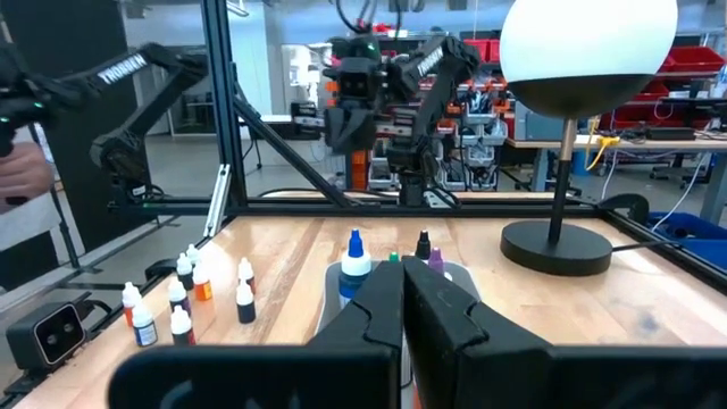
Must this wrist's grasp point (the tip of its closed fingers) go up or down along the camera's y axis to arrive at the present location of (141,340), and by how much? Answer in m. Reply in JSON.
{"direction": "down", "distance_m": 0.116}

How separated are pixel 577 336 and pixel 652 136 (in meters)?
2.483

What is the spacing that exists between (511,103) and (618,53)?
188.9 centimetres

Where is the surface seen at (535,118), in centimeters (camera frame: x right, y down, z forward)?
(100.6, -51.6, 216.5)

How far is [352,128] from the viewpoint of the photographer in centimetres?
49.3

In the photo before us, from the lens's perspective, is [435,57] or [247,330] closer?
[247,330]

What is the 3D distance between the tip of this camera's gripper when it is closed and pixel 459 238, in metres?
0.537

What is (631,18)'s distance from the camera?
0.404 meters

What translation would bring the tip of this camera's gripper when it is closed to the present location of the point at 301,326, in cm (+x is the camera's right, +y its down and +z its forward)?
(-8.0, 11.2, 28.9)

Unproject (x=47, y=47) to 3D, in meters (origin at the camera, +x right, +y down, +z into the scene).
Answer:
(-1.832, -0.914, 2.099)

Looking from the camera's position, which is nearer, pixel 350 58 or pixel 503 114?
pixel 350 58

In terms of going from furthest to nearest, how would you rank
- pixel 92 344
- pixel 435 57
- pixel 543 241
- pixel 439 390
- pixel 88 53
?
pixel 88 53, pixel 435 57, pixel 543 241, pixel 92 344, pixel 439 390

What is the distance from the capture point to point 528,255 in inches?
20.19

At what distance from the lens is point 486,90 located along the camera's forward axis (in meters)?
2.112

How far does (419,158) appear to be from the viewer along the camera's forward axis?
0.705m

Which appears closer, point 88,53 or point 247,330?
point 247,330

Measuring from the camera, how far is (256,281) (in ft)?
1.624

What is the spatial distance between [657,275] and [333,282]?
446 mm

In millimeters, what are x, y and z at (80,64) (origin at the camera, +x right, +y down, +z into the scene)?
(-1807, -898, 2305)

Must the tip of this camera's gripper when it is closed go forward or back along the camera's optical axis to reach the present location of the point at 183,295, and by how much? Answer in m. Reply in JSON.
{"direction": "forward", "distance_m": 0.300}

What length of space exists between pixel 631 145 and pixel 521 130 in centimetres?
62.3

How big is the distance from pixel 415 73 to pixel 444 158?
163.8 centimetres

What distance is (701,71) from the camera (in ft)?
11.496

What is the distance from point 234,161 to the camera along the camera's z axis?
715mm

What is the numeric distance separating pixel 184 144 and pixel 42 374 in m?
5.534

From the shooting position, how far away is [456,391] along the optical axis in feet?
0.202

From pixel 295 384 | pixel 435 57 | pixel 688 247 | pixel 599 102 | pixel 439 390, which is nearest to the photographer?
pixel 295 384
